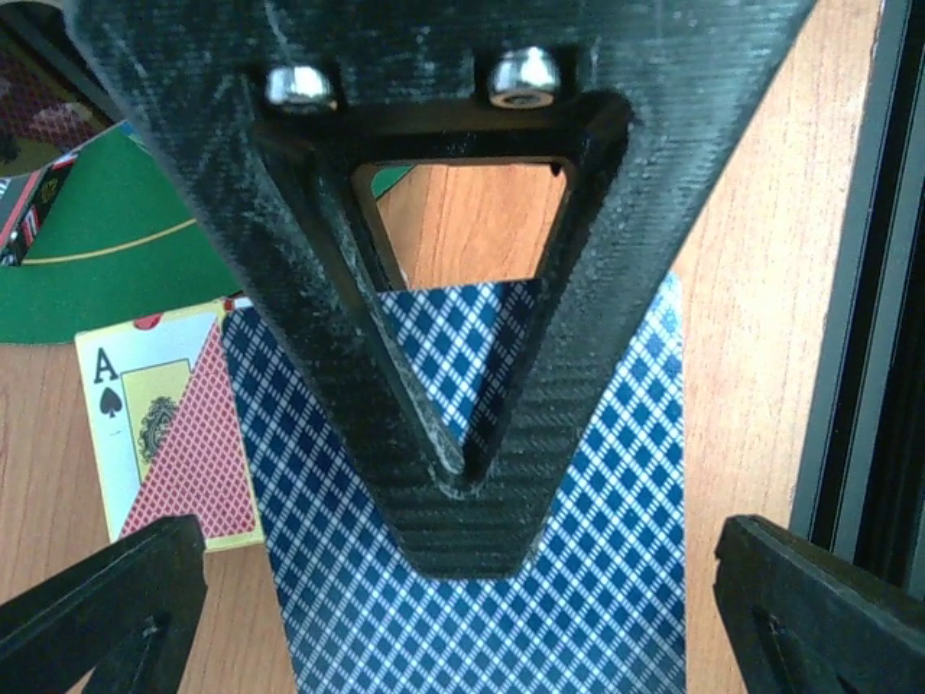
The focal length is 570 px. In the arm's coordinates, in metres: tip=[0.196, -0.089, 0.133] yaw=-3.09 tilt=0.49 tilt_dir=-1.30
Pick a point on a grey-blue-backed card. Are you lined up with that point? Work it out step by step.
Grey-blue-backed card: at (588, 620)
Going straight down, the gripper lands at: (461, 553)
Gap right in the image ~ 0.021 m
Gap up in the image ~ -0.007 m
Image right, in the arm's axes = (cos(yaw), sin(yaw)) = (cos(-3.09), sin(-3.09)) = (-0.999, -0.052)
Image up, in the arm's axes = (-sin(yaw), cos(yaw)) = (0.052, -0.999)
Move = gap right * image right + gap up * image up = 0.021 * (-0.999, -0.052) + (-0.007) * (0.052, -0.999) = (-0.021, 0.006) m
New position = tip + move = (0.196, -0.089) + (-0.021, 0.006) = (0.175, -0.083) m
Length of the move = sqrt((-0.021)**2 + 0.006**2) = 0.022 m
Lined up (within 0.02 m)? 0.022 >= 0.02, so no
